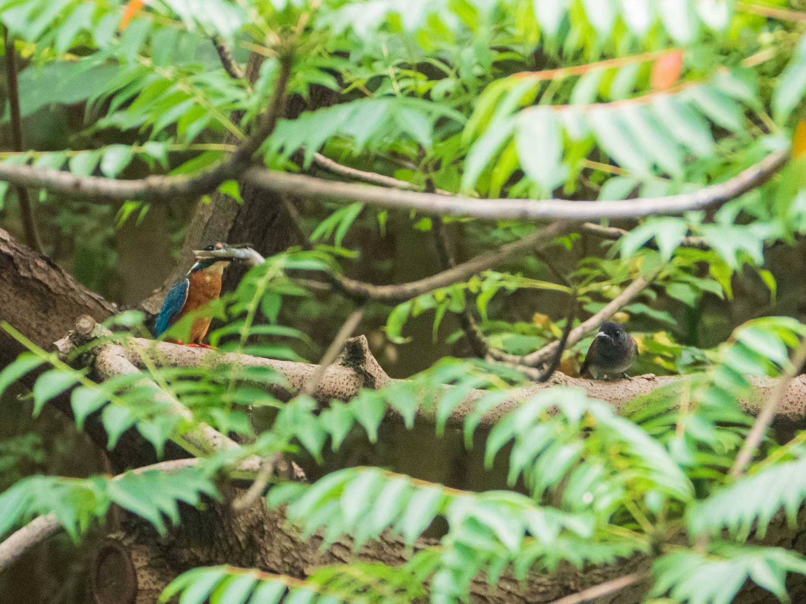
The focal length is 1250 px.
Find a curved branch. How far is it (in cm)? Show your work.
Location: (513, 208)
Endpoints: (0, 174), (784, 162)
Apparent size = √((784 − 0)² + (174 − 162)²) = 784 px
True size ≈ 75.9 cm
Depth = focal length × true size / apparent size = 1250 × 75.9 / 784 = 121.0 cm
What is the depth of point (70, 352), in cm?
170.6
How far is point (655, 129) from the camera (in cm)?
121.5
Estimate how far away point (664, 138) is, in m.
1.211
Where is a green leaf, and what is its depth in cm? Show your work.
Location: (539, 146)
Endpoints: (533, 109), (547, 195)
Apparent size = √((547 − 533)² + (195 − 109)²) = 87 px
True size ≈ 8.4 cm
Depth = focal length × true size / apparent size = 1250 × 8.4 / 87 = 120.7 cm
